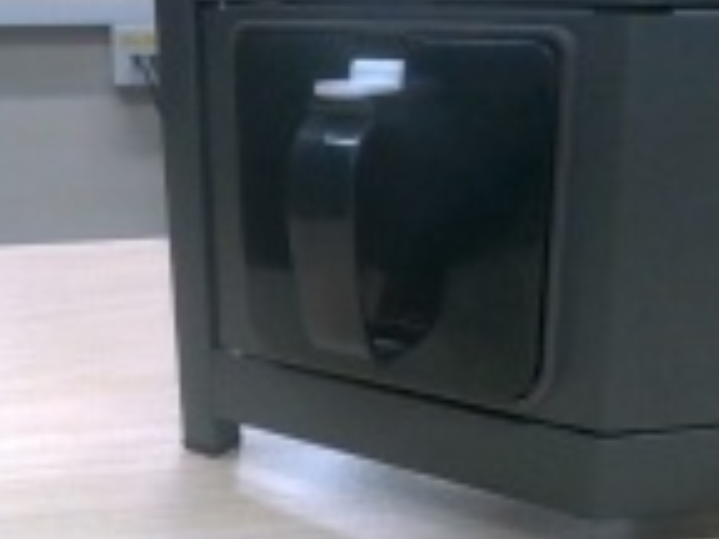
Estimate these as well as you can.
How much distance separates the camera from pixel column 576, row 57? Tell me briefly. It's roughly 19.2 cm from the lens.
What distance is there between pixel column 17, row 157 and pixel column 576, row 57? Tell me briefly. Around 149.8 cm, point to point.
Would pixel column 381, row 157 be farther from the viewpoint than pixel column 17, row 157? Nope.
